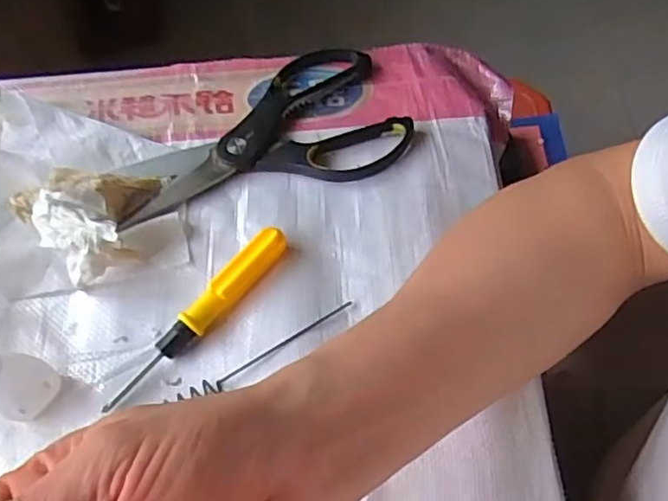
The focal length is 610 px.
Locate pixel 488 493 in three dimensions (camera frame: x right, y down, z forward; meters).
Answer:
(0.081, 0.127, 0.306)

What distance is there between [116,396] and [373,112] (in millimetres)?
258

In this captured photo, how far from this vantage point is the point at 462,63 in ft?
1.598

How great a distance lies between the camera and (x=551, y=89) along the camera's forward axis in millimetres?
1497

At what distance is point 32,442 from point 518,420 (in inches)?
10.91

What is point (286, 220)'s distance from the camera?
1.355 ft

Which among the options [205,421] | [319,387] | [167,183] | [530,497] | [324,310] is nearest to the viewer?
[205,421]

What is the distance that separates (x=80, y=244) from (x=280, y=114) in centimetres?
16.8

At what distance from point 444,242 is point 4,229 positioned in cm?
29.9

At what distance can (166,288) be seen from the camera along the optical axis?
396 millimetres

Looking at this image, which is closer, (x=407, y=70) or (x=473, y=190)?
(x=473, y=190)

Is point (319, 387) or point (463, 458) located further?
point (463, 458)

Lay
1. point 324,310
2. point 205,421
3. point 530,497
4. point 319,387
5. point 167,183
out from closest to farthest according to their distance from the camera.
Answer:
point 205,421
point 319,387
point 530,497
point 324,310
point 167,183

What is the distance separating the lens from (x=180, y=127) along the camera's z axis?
18.34 inches

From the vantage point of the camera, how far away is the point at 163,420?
19.8 centimetres

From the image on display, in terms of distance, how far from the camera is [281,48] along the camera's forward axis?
7.878 feet

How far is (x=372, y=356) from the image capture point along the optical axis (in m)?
0.247

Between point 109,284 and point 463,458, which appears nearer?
point 463,458

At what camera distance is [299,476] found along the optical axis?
212mm

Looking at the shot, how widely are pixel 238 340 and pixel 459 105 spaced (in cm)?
23.6

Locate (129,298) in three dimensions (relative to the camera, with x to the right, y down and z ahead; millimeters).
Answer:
(-127, 31, 394)

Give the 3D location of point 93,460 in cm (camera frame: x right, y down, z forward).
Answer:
(-7.2, 6.3, 18.4)

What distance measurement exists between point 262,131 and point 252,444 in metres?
0.287
